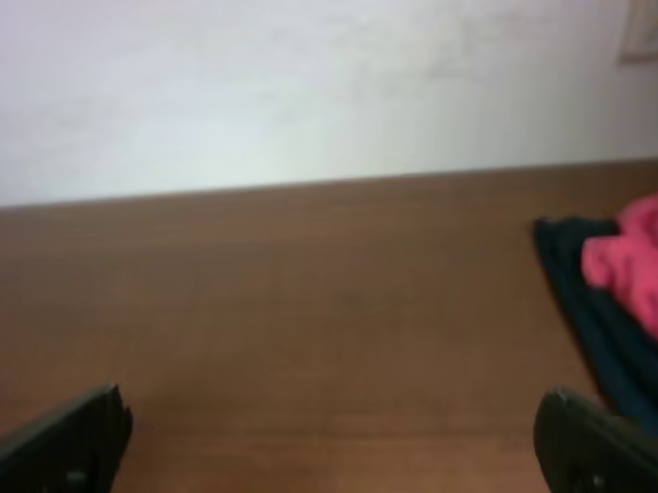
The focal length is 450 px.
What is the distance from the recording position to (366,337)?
0.380 meters

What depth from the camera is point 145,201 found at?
2.134 ft

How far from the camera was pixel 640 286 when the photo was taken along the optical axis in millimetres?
350

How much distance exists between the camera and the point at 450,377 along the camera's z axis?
1.105 ft

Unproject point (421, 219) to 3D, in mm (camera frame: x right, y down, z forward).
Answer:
(110, -32, 531)

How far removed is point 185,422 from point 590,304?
340 millimetres

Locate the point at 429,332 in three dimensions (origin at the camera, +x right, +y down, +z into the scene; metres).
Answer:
(0.086, 0.073, 0.379)

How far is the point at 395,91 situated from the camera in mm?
573

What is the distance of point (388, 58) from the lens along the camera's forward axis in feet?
1.809

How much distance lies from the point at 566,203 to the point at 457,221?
138 mm

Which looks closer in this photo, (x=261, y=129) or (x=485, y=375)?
(x=485, y=375)

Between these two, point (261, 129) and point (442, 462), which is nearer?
point (442, 462)

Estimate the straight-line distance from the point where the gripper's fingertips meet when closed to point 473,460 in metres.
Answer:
0.231

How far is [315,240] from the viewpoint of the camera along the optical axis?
51.6 cm

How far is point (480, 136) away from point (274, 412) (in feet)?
1.503

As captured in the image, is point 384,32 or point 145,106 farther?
point 145,106

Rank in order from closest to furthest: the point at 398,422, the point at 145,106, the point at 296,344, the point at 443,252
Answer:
the point at 398,422 → the point at 296,344 → the point at 443,252 → the point at 145,106

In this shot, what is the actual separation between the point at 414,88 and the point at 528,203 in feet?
0.668

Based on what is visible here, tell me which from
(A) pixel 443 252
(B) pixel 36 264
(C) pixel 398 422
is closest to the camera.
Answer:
(C) pixel 398 422

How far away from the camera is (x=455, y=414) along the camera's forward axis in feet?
1.018

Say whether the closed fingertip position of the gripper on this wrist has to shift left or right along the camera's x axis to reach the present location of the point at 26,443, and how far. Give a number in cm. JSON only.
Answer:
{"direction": "left", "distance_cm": 4.5}

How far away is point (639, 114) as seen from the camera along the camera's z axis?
578mm

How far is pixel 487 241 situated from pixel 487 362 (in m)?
0.173

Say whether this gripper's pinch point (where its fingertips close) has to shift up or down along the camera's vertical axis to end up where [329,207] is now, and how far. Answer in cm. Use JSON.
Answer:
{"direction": "up", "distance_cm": 8.5}

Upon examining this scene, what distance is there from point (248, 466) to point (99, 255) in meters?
0.358

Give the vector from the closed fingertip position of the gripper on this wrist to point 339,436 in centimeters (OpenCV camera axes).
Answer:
(0.7, 9.6, 21.0)

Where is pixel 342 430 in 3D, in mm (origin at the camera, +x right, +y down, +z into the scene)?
(9, 128, 308)
